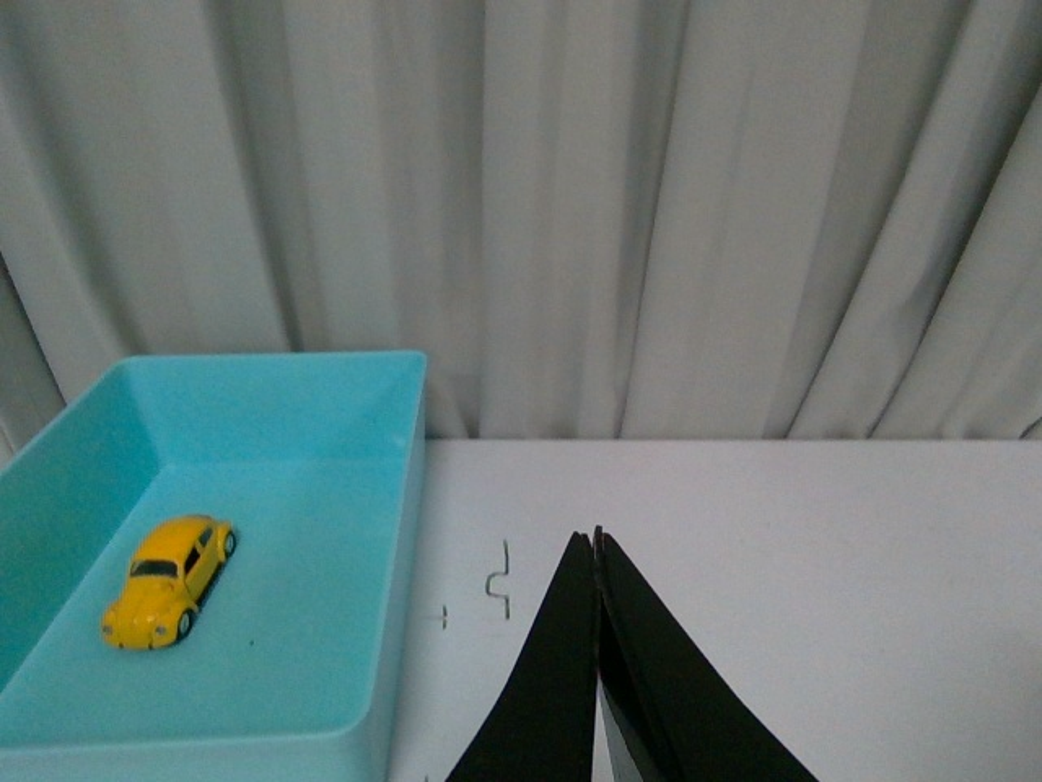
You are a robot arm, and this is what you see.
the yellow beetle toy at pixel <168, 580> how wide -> ~4.7 cm
